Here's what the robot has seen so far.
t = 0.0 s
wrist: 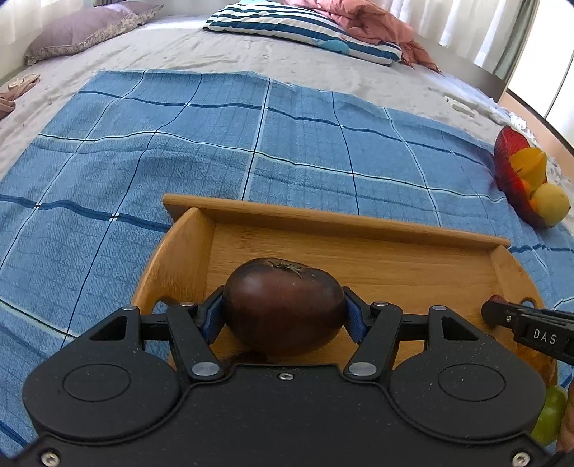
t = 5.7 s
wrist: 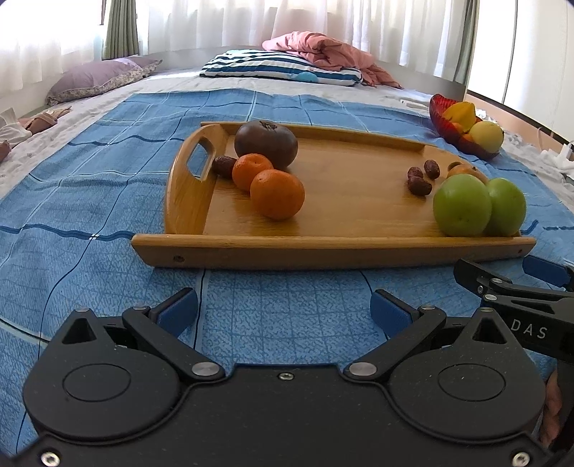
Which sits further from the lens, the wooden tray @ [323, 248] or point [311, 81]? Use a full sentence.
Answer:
Between point [311, 81] and the wooden tray @ [323, 248], the object deeper in the scene is point [311, 81].
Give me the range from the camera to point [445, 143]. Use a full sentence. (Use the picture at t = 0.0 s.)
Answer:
Relative to the camera, point [445, 143] sits at a depth of 41.1 cm.
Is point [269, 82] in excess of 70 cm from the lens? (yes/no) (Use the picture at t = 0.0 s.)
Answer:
no
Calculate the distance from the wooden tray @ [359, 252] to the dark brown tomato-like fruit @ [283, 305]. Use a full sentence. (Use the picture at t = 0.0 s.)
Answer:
Measured point to point, the wooden tray @ [359, 252] and the dark brown tomato-like fruit @ [283, 305] are 12.0 cm apart.
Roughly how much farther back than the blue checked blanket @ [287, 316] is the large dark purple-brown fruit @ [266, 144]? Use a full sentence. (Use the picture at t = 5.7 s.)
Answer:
Measured from the camera, the large dark purple-brown fruit @ [266, 144] sits behind the blue checked blanket @ [287, 316] by 10.3 cm.
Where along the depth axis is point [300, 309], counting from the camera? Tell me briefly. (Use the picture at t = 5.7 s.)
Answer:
The range from the camera to point [300, 309] is 15.6 cm.
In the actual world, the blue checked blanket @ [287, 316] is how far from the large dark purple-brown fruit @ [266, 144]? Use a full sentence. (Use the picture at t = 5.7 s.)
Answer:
The distance from the blue checked blanket @ [287, 316] to the large dark purple-brown fruit @ [266, 144] is 17.0 cm.
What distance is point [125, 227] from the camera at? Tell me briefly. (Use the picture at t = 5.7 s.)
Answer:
The distance from the camera to point [125, 227] is 19.6 cm.
